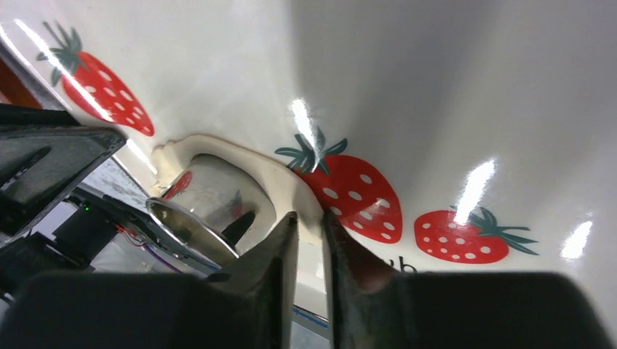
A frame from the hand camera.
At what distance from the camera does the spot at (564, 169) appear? Around 3 inches
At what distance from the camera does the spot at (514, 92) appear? Around 3 inches
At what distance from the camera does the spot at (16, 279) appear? Around 14 inches
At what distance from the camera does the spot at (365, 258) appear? Around 3 inches
